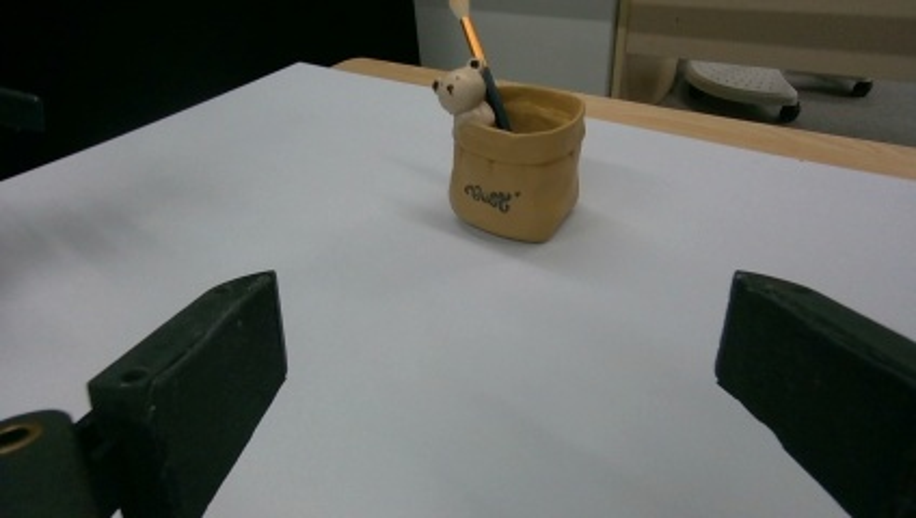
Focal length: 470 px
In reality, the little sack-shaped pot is seven centimetres wide.
